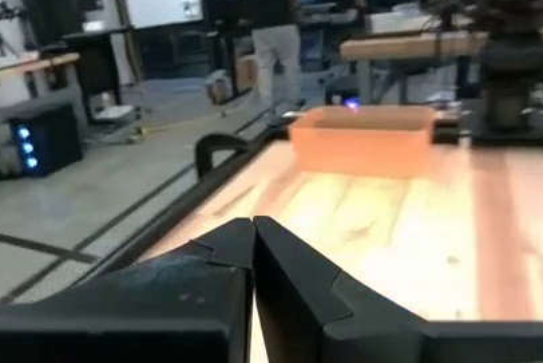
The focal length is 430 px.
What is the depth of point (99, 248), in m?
2.148
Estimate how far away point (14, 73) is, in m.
3.176
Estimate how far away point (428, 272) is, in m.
0.386
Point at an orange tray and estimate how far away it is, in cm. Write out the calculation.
Position in the image: (369, 141)
Edge pixels: (290, 141), (431, 141)
Size in pixels = 431 - 290 = 141 px
Actual size ~ 18.6 cm
Distance from the camera = focal length * actual size / size in pixels = 430 * 18.6 / 141 = 56.7 cm
